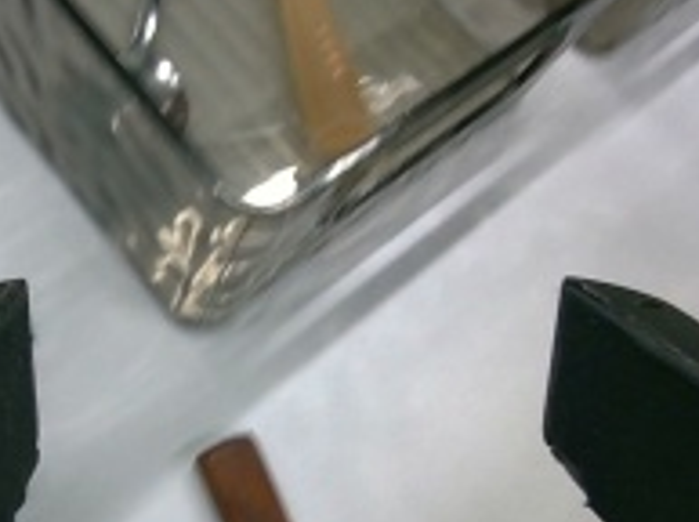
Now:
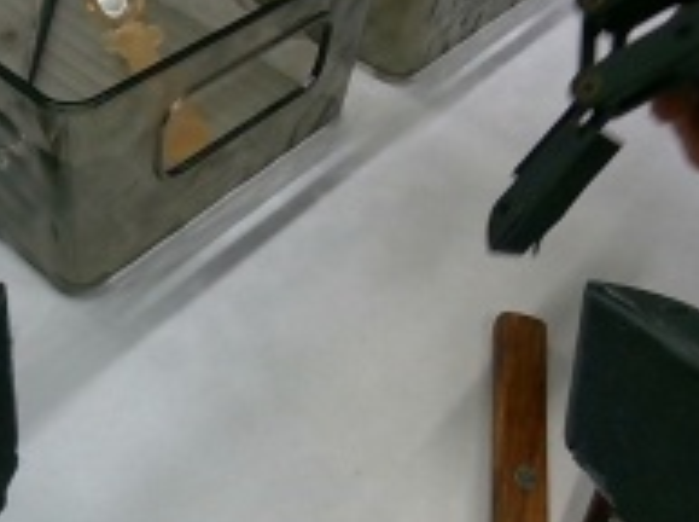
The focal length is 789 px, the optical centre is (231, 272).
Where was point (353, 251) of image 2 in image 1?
[510, 304]
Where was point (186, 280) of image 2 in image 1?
[317, 320]
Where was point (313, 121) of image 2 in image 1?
[492, 115]
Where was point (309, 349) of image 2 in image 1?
[446, 434]
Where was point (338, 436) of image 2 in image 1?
out of view
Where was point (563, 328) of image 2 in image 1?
out of view
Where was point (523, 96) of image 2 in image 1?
out of view
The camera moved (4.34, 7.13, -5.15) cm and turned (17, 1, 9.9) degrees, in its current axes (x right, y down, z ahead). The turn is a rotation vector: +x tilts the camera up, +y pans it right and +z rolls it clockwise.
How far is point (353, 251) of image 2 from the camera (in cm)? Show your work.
In image 1: (510, 304)
Lens distortion: small
Corrected for the turn = (510, 304) rotated by (-17, -1, -9.9) degrees = (530, 495)
Parallax in y = 495 - 251 = 244 px
Pixels from centre = 495 - 272 = 223 px
Depth = (focal length · move down - pixels from centre · move ahead) / parallax = (789 · 7.13 - 223 · (-5.15)) / 244 = (5625.57 - (-1148.45)) / 244 = 6774.02 / 244 = 27.8 cm
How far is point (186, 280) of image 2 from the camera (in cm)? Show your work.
In image 1: (317, 320)
Lens distortion: small
Corrected for the turn = (317, 320) rotated by (-17, -1, -9.9) degrees = (336, 549)
Parallax in y = 549 - 280 = 269 px
Pixels from centre = 549 - 272 = 277 px
Depth = (focal length · move down - pixels from centre · move ahead) / parallax = (789 · 7.13 - 277 · (-5.15)) / 269 = (5625.57 - (-1426.55)) / 269 = 7052.12 / 269 = 26.2 cm
